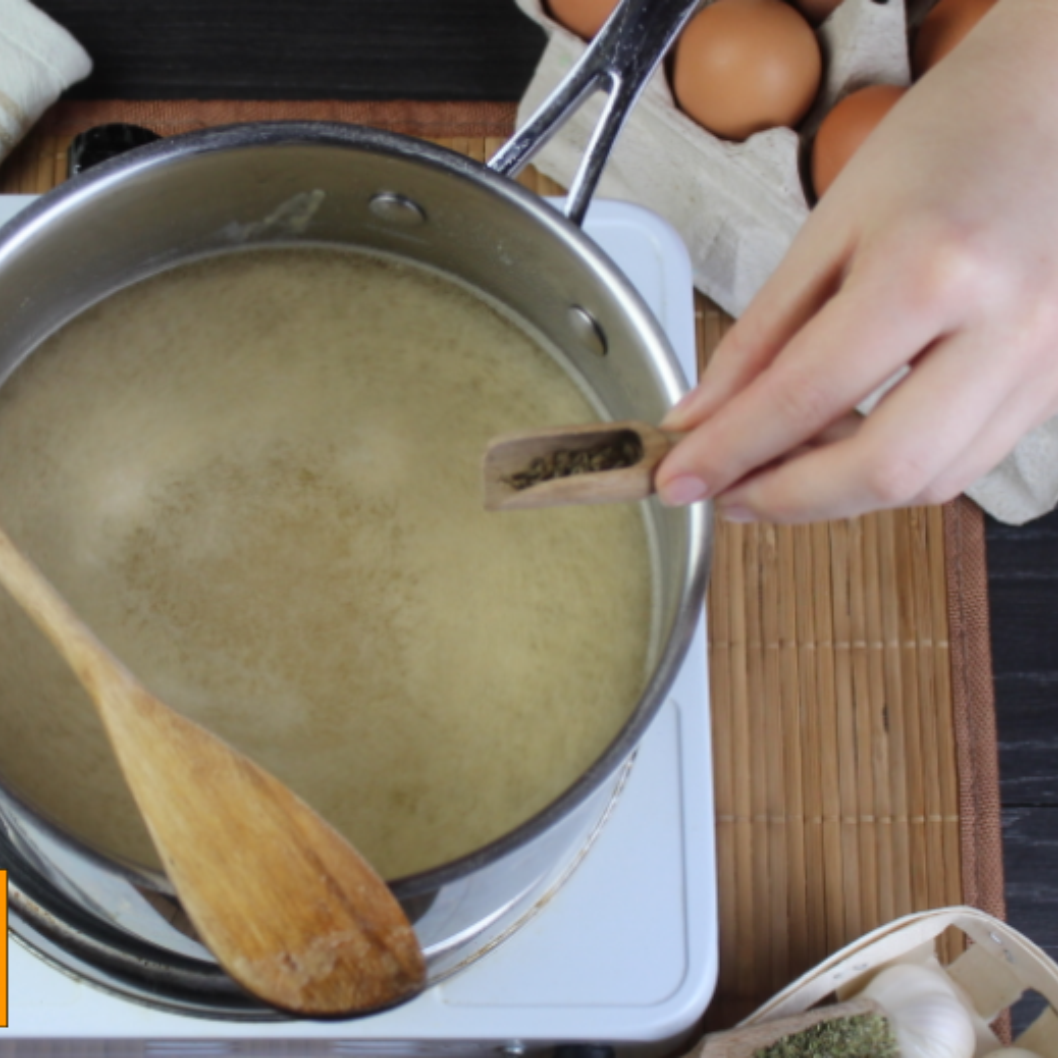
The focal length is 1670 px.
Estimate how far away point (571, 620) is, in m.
0.42
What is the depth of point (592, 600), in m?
0.43
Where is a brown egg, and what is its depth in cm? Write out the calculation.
Pixel: (849, 131)
Endpoints: (814, 196), (885, 84)
Span in pixels = √((885 - 814)² + (196 - 84)²) = 133 px
Real span ≈ 4.0 cm
Distance from the camera = focal length × real span / span in pixels = 1670 × 4.0 / 133 = 50.2 cm
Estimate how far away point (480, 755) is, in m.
0.42
